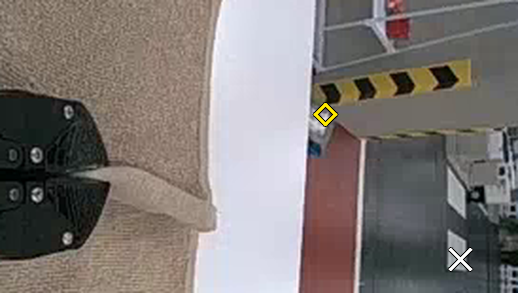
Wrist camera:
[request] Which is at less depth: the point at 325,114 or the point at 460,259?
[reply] the point at 325,114
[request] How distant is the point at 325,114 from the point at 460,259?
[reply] Approximately 5.57m.
